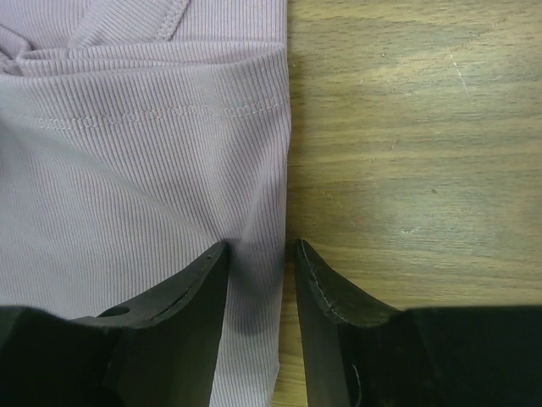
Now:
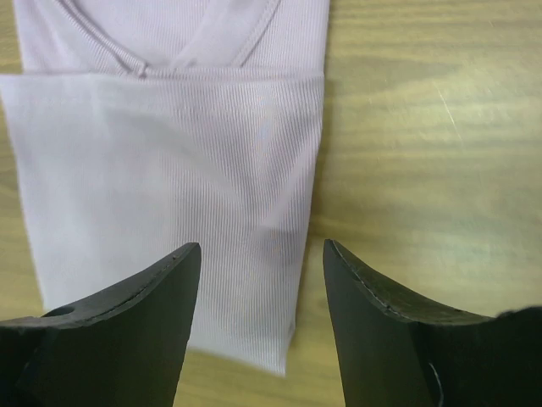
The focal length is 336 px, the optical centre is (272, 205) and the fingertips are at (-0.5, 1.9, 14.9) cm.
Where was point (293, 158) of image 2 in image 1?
[255, 166]
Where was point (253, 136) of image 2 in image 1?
[196, 140]
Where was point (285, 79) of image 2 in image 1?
[233, 57]
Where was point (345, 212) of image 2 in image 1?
[332, 231]
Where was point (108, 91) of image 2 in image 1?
out of view
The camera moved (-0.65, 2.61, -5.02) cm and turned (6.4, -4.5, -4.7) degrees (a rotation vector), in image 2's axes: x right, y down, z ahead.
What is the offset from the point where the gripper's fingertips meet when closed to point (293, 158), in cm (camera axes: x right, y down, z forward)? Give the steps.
Match in image 1: (255, 166)
Lens distortion: small
Without the rotation = (255, 166) rotated by (-6.4, 4.5, 4.7) degrees = (283, 204)
Disparity in y = 204 - 158 = 46 px
Pixels from centre = 204 - 205 = -1 px
Depth = (focal length * move down - pixels from centre * move ahead) / disparity = (336 * 2.61 - (-1) * (-5.02)) / 46 = (876.96 - 5.02) / 46 = 871.94 / 46 = 19.0 cm
Right of the camera = (x - centre x) * depth / focal length = (293 - 272) * 19.0 / 336 = 1.2 cm
Down from the camera = (y - centre y) * depth / focal length = (158 - 205) * 19.0 / 336 = -2.7 cm
Offset = (right, down, depth) - fingertips = (1.2, -2.7, 19.0) - (-0.5, 1.9, 14.9) = (1.7, -4.6, 4.1) cm
Would closing now pinch that exact spot? no
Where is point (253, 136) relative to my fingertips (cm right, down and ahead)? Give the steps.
Match in image 1: (196, 140)
Lens distortion: small
Without the rotation = (196, 140) rotated by (-6.4, 4.5, 4.7) degrees = (228, 174)
Disparity in y = 174 - 136 = 38 px
Pixels from centre = 174 - 205 = -31 px
Depth = (focal length * move down - pixels from centre * move ahead) / disparity = (336 * 2.61 - (-31) * (-5.02)) / 38 = (876.96 - 155.62) / 38 = 721.34 / 38 = 19.0 cm
Right of the camera = (x - centre x) * depth / focal length = (253 - 272) * 19.0 / 336 = -1.1 cm
Down from the camera = (y - centre y) * depth / focal length = (136 - 205) * 19.0 / 336 = -3.9 cm
Offset = (right, down, depth) - fingertips = (-1.1, -3.9, 19.0) - (-0.5, 1.9, 14.9) = (-0.6, -5.8, 4.1) cm
Would closing now pinch that exact spot? no
